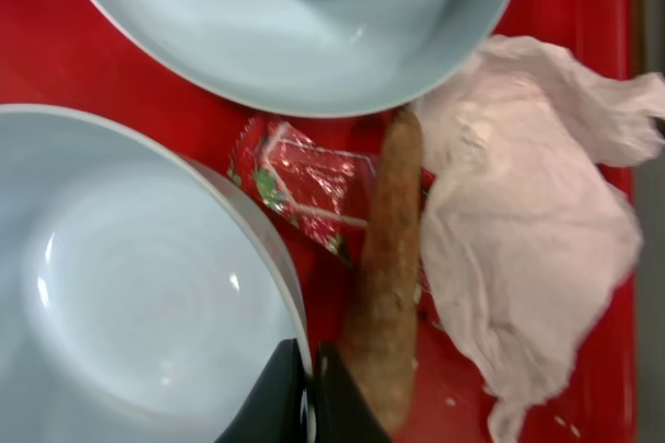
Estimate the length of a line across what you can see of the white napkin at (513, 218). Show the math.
Physical size: about 12.5 cm
Edge pixels: (470, 358), (566, 50)
Size in pixels = sqrt((566 - 470)^2 + (358 - 50)^2) = 323 px
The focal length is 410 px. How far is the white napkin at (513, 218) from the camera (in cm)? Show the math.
Distance from the camera = focal length * physical size / size in pixels = 410 * 12.5 / 323 = 15.9 cm
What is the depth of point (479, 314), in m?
0.167
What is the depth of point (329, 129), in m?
0.168
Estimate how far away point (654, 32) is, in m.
0.210
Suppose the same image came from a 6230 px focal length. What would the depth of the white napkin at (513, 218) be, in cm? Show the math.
Distance from the camera = focal length * physical size / size in pixels = 6230 * 12.5 / 323 = 241.1 cm
